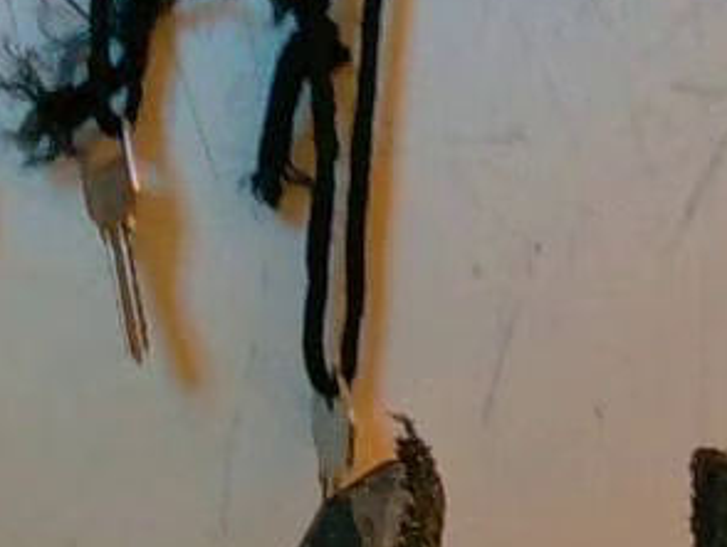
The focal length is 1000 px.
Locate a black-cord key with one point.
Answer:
(337, 132)

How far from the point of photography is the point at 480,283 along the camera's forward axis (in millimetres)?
192

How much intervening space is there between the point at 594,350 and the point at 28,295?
0.350 feet

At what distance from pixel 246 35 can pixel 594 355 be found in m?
0.088

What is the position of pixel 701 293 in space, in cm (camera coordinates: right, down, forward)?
(6.5, 0.4, 18.8)

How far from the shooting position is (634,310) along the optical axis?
0.619ft

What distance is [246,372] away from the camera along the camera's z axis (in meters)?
0.194

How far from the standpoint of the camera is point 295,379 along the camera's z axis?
0.638ft

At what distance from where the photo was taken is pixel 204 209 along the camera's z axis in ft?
0.638

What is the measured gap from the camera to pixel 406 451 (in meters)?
0.110

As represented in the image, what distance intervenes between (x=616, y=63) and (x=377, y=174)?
0.050m

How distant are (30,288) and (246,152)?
0.155ft

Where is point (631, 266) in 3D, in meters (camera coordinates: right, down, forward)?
(0.052, -0.001, 0.190)

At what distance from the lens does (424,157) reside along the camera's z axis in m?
0.193

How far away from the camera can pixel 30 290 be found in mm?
195
